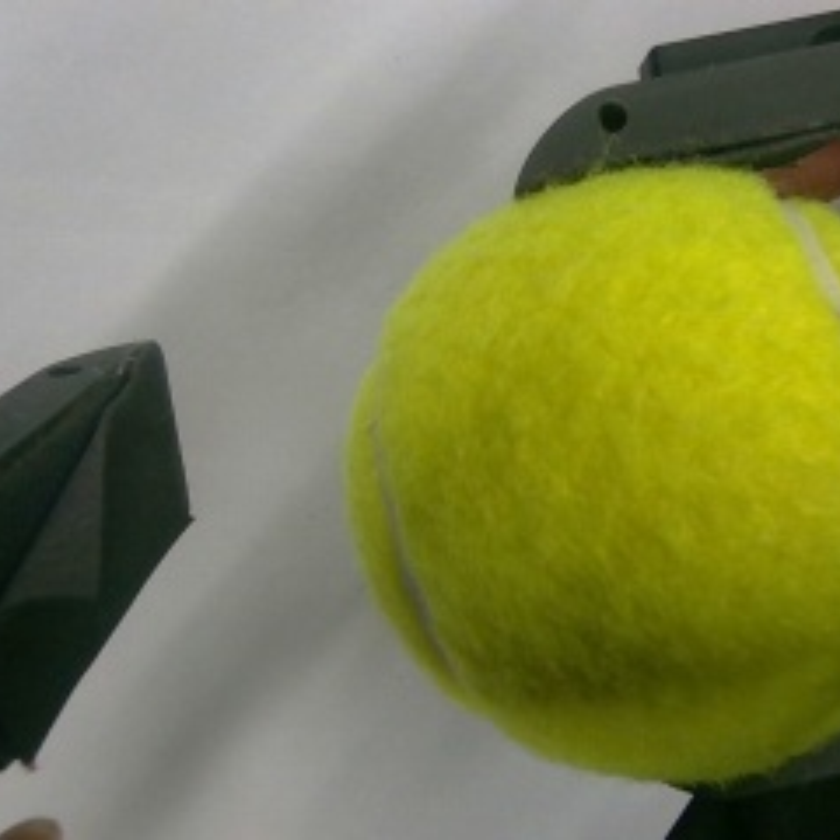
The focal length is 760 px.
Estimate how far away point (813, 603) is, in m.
0.061
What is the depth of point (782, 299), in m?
0.063
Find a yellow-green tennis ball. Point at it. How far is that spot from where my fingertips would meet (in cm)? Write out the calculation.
Where the fingertips would meet: at (541, 387), depth ≈ 10.8 cm
Yellow-green tennis ball: at (663, 446), depth ≈ 6.0 cm
Forward = object depth − fingertip depth = 6.0 − 10.8 = -4.8 cm
Right of the fingertips ≈ 0.8 cm
Down from the fingertips ≈ 0.7 cm
Distance = √(forward² + right² + down²) = √((-4.8)² + 0.8² + 0.7²) = 4.9 cm
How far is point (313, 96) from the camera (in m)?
0.157
